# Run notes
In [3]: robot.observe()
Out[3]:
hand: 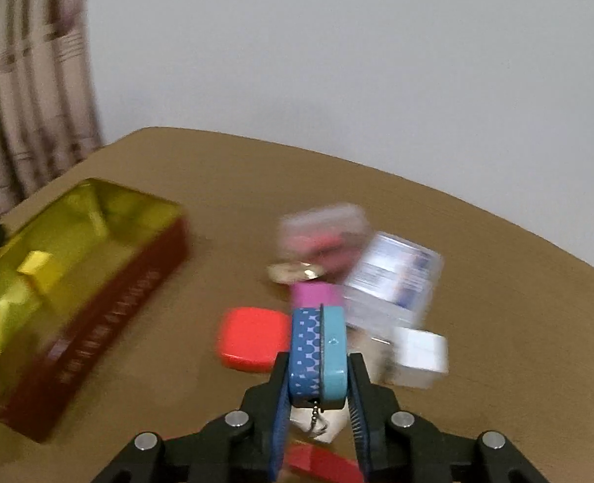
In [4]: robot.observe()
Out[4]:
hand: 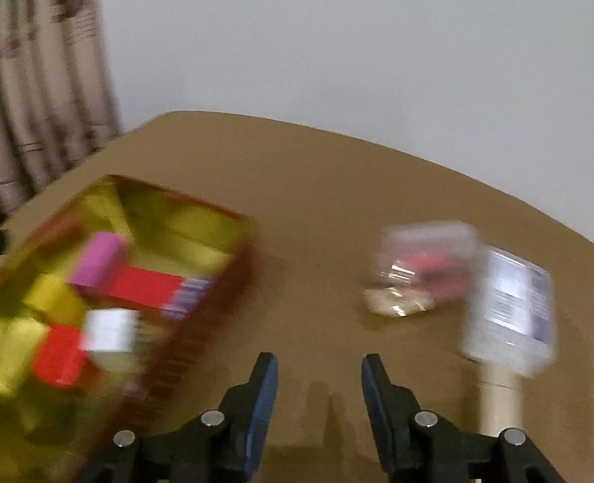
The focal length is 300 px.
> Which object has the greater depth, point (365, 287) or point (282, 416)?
point (365, 287)
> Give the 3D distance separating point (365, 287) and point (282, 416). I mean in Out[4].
Roughly 10.9 centimetres.
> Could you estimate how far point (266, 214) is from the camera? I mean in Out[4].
Estimated at 27.7 centimetres.
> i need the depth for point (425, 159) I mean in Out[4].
Roughly 37.2 centimetres.
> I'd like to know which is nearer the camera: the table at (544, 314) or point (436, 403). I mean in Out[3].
Point (436, 403) is in front.
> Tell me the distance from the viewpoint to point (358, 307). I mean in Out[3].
I'd estimate 22.0 centimetres.
